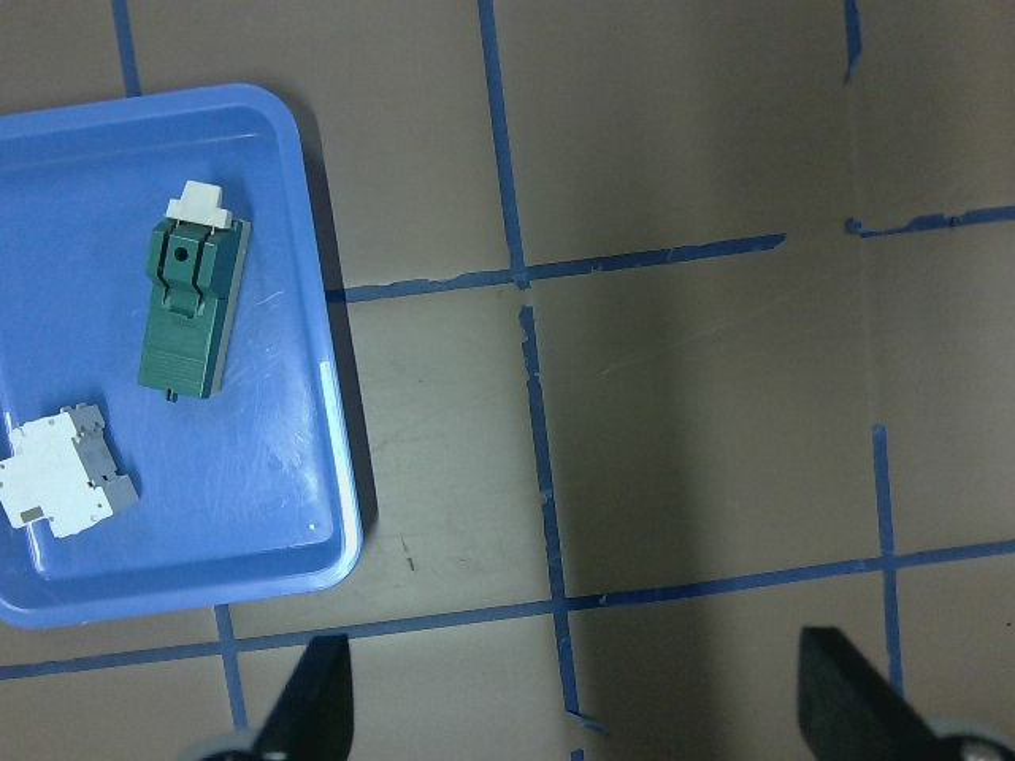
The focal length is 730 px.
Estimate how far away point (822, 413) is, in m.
0.521
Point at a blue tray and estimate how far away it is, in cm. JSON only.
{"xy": [245, 514], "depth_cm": 51.7}
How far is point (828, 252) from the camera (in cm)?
50.9
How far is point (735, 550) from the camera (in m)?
0.530
